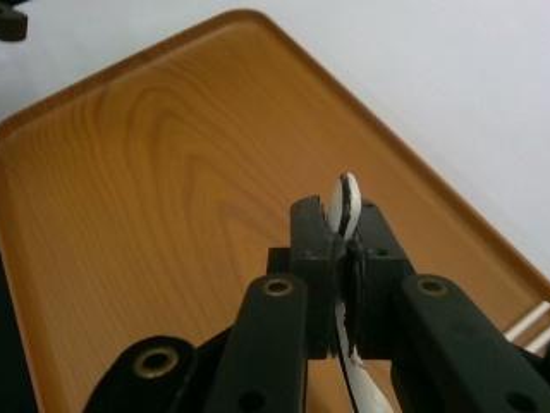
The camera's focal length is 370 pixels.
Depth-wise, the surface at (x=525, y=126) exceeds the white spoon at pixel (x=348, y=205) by 168 mm.
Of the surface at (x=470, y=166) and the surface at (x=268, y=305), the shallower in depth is the surface at (x=268, y=305).
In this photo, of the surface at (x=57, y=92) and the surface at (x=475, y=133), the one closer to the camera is the surface at (x=475, y=133).
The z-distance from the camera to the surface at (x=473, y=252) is 218 mm.
